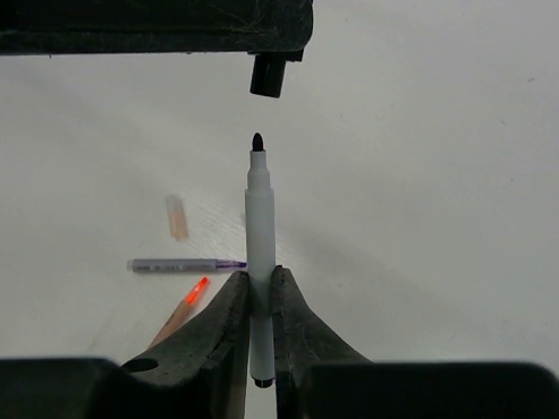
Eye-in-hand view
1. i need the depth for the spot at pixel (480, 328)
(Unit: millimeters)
328
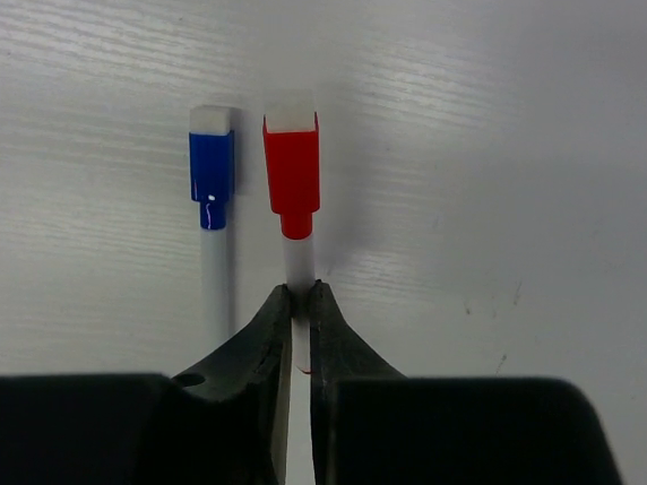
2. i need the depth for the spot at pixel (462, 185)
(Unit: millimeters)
157
